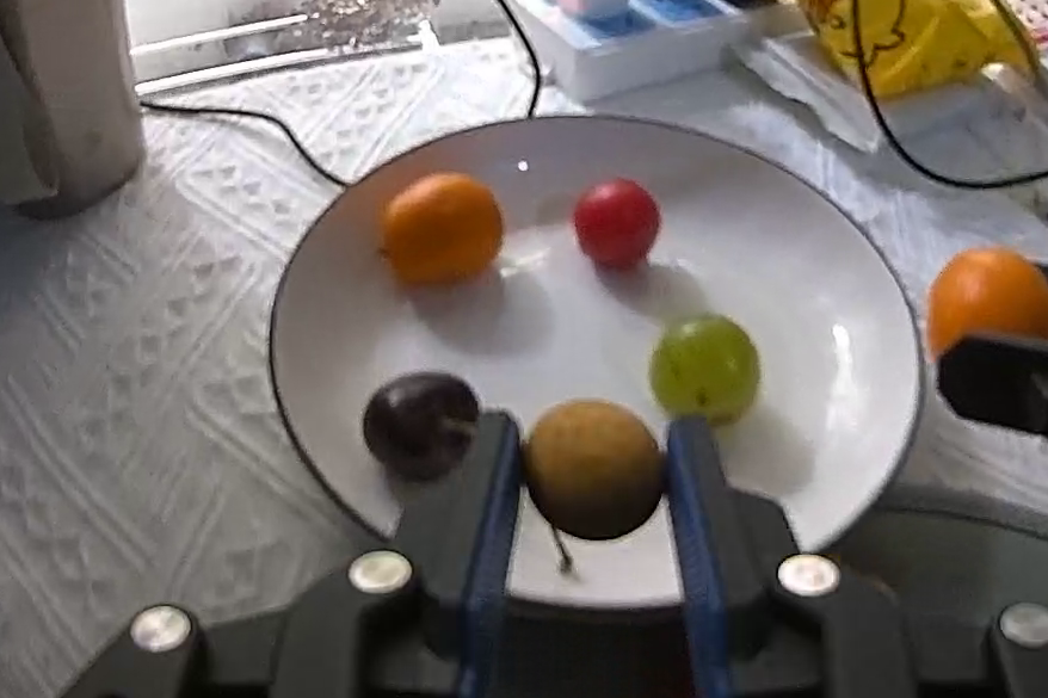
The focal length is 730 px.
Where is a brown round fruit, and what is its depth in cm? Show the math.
Position in the image: (595, 469)
Edge pixels: (595, 400), (595, 541)
Size in pixels = 541 - 400 = 141 px
Physical size ≈ 2.3 cm
Distance = focal length × physical size / size in pixels = 730 × 2.3 / 141 = 11.9 cm
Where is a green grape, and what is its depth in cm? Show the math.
Position in the image: (704, 368)
Edge pixels: (650, 356), (761, 380)
Size in pixels = √((761 - 650)² + (380 - 356)²) = 114 px
Physical size ≈ 2.9 cm
Distance = focal length × physical size / size in pixels = 730 × 2.9 / 114 = 18.6 cm
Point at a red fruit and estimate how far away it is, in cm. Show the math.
Position in the image: (616, 223)
Edge pixels: (604, 182), (633, 270)
Size in pixels = √((633 - 604)² + (270 - 182)²) = 93 px
Physical size ≈ 2.9 cm
Distance = focal length × physical size / size in pixels = 730 × 2.9 / 93 = 22.8 cm
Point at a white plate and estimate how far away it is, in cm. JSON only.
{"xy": [807, 260], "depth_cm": 23.0}
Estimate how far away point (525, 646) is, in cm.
15.1
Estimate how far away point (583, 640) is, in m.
0.153
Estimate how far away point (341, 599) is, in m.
0.073
